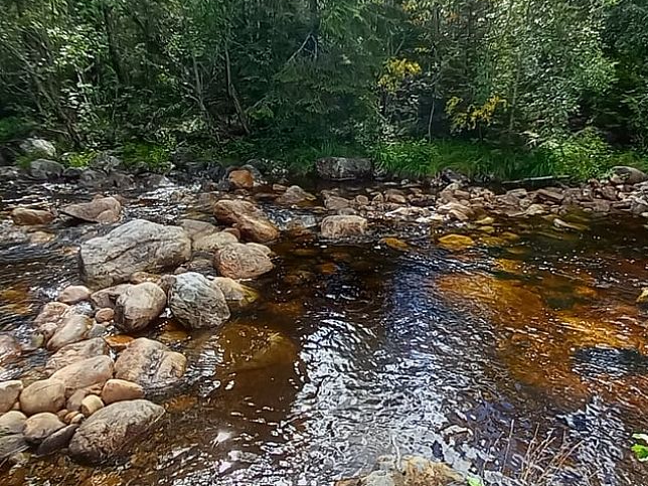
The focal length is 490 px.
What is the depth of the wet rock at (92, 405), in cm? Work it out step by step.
Edges: (80, 412), (101, 399)
Actual size ≈ 16.2 cm
Size in pixels = √((101 − 80)² + (412 − 399)²) = 25 px
Distance = focal length × actual size / size in pixels = 490 × 16.2 / 25 = 317.5 cm
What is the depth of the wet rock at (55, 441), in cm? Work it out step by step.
Edges: (37, 447), (78, 426)
Actual size ≈ 27.7 cm
Size in pixels = √((78 − 37)² + (447 − 426)²) = 46 px
Distance = focal length × actual size / size in pixels = 490 × 27.7 / 46 = 295.1 cm
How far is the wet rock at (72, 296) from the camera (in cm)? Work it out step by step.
Edges: (57, 299), (89, 289)
Actual size ≈ 33.3 cm
Size in pixels = √((89 − 57)² + (299 − 289)²) = 34 px
Distance = focal length × actual size / size in pixels = 490 × 33.3 / 34 = 479.9 cm
